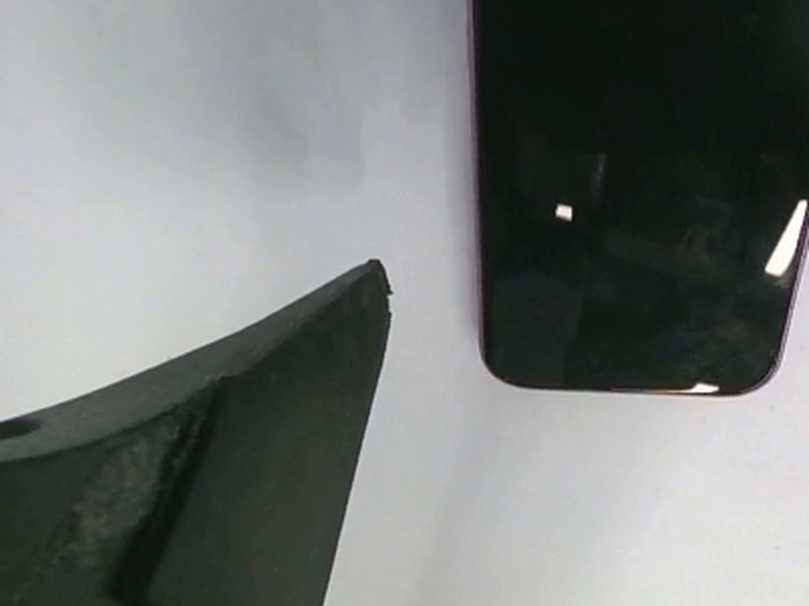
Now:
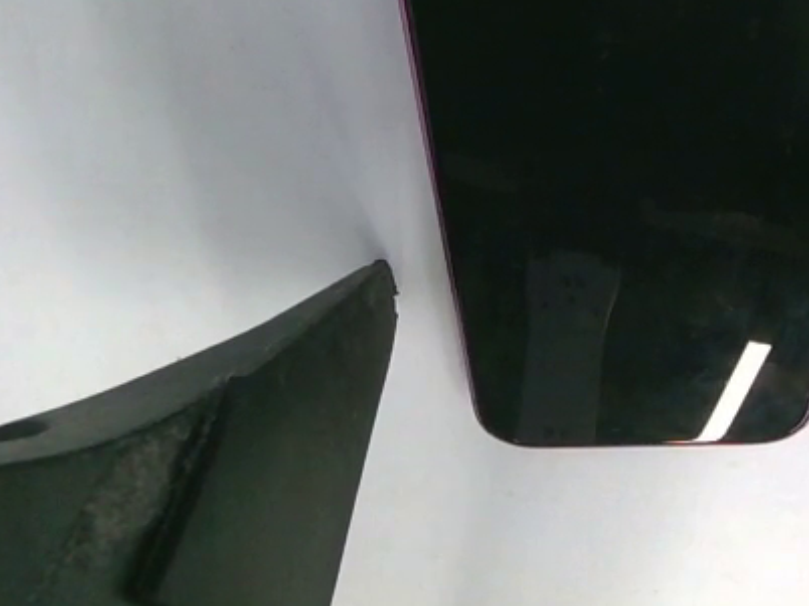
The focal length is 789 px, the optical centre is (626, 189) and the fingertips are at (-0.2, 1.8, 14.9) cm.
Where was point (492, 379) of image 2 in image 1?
[499, 323]
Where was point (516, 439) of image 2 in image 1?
[514, 380]
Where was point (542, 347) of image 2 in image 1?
[548, 290]
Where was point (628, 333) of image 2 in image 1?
[625, 281]
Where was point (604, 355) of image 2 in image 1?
[602, 300]
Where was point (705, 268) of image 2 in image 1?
[694, 227]
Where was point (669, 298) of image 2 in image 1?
[661, 253]
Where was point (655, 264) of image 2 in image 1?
[651, 221]
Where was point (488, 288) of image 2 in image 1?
[508, 240]
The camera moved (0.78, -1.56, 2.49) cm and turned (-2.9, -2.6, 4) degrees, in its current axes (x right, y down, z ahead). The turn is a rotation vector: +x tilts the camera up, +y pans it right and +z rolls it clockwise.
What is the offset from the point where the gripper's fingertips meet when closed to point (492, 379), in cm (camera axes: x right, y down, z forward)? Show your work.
In image 1: (499, 323)
Lens distortion: small
With the camera's turn undone = (499, 323) rotated by (2.9, 2.6, -4) degrees = (544, 289)
Parallax in y = 289 - 379 = -90 px
Pixels from centre = 289 - 189 = 100 px
Depth = (focal length * move down - pixels from centre * move ahead) / parallax = (789 * (-1.56) - 100 * 2.49) / (-90) = (-1230.84 - 249) / (-90) = -1479.84 / (-90) = 16.4 cm
Right of the camera = (x - centre x) * depth / focal length = (492 - 626) * 16.4 / 789 = -2.8 cm
Down from the camera = (y - centre y) * depth / focal length = (379 - 189) * 16.4 / 789 = 3.9 cm
From the fingertips = (right, down, depth) - fingertips = (-2.8, 3.9, 16.4) - (-0.2, 1.8, 14.9) = (-2.6, 2.1, 1.5) cm
Would the fingertips close on that exact spot? no
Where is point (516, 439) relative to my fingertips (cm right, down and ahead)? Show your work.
In image 1: (514, 380)
Lens distortion: small
With the camera's turn undone = (514, 380) rotated by (2.9, 2.6, -4) degrees = (563, 343)
Parallax in y = 343 - 439 = -96 px
Pixels from centre = 343 - 189 = 154 px
Depth = (focal length * move down - pixels from centre * move ahead) / parallax = (789 * (-1.56) - 154 * 2.49) / (-96) = (-1230.84 - 383.46) / (-96) = -1614.3 / (-96) = 16.8 cm
Right of the camera = (x - centre x) * depth / focal length = (516 - 626) * 16.8 / 789 = -2.3 cm
Down from the camera = (y - centre y) * depth / focal length = (439 - 189) * 16.8 / 789 = 5.3 cm
From the fingertips = (right, down, depth) - fingertips = (-2.3, 5.3, 16.8) - (-0.2, 1.8, 14.9) = (-2.1, 3.5, 1.9) cm
Would the fingertips close on that exact spot? no
